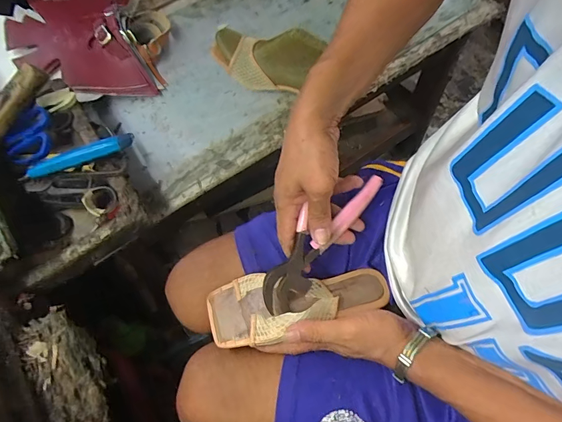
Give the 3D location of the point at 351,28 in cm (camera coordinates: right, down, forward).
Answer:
(7.0, -18.1, 37.8)

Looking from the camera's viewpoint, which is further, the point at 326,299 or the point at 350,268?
the point at 350,268

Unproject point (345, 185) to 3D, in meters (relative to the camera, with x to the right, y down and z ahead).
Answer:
(0.074, -0.029, 0.441)

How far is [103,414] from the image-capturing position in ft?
1.328

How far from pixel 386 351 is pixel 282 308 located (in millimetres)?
116

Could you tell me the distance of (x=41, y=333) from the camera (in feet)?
1.351

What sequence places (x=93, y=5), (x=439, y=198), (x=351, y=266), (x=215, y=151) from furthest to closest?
1. (x=93, y=5)
2. (x=215, y=151)
3. (x=351, y=266)
4. (x=439, y=198)

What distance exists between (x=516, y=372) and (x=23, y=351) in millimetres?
469

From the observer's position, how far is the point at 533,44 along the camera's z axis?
25.6 cm

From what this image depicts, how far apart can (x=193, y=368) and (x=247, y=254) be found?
0.143 metres

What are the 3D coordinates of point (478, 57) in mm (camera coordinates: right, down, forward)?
(705, -548, 1358)

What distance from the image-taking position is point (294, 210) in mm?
412

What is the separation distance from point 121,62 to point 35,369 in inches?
19.88

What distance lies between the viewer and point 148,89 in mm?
685

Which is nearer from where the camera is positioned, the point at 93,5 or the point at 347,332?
the point at 347,332

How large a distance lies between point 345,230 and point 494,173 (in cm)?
18.6

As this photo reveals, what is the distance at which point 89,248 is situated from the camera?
48.2 cm

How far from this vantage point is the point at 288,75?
0.651 meters

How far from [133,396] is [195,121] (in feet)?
1.603

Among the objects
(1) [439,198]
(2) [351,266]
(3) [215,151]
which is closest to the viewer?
(1) [439,198]

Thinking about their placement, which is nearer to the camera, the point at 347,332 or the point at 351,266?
the point at 347,332

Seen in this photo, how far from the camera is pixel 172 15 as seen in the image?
794mm

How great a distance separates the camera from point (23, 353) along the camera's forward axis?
39.5 centimetres
